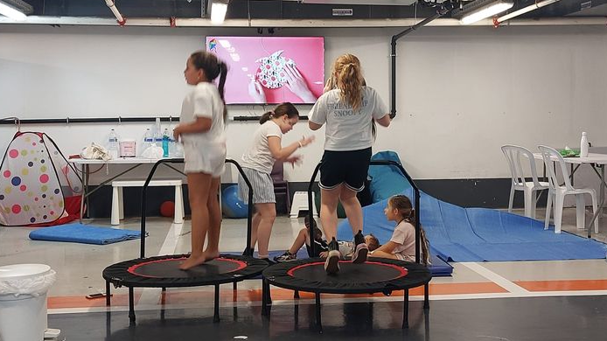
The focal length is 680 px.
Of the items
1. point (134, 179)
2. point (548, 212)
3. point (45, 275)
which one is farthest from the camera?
point (134, 179)

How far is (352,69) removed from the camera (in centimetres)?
470

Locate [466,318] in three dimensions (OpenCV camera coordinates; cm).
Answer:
(99, 90, 412)

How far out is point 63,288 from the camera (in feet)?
16.5

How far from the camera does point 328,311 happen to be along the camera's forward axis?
429 cm

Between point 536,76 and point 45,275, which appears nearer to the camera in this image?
point 45,275

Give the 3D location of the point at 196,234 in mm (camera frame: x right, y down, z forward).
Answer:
(-688, 413, 4356)

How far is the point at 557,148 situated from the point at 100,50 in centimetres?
666

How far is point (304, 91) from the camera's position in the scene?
31.0 feet

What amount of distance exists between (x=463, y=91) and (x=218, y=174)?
6.28 metres

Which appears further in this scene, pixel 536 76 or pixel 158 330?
pixel 536 76

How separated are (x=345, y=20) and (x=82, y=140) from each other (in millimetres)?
3928

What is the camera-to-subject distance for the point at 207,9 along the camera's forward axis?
8.81 m

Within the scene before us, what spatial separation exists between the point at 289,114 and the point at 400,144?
4.77 meters

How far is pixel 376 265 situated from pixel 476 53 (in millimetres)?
6144

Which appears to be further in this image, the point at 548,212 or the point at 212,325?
the point at 548,212

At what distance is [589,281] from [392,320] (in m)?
1.92

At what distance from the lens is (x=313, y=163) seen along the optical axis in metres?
9.66

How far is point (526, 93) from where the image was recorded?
32.4 ft

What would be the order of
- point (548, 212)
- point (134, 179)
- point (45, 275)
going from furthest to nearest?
point (134, 179) > point (548, 212) > point (45, 275)

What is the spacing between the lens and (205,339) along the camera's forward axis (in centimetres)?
374

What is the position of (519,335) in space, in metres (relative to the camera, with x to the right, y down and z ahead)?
(1.20, 0.92, 3.78)

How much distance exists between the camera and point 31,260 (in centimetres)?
618
